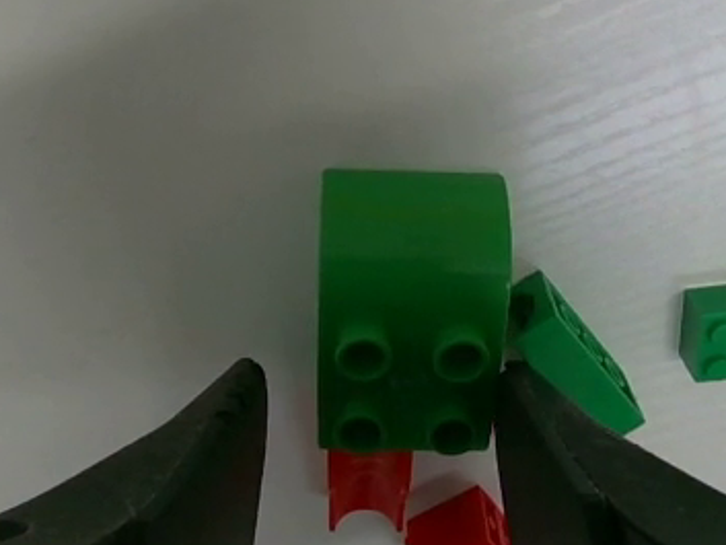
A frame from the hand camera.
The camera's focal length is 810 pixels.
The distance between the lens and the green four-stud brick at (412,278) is 13 cm.
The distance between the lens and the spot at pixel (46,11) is 13 cm.
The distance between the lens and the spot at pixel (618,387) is 15 cm.
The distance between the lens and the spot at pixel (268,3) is 13 cm.
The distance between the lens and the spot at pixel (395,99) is 13 cm.
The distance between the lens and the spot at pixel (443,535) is 18 cm.
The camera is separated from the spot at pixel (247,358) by 15 cm.
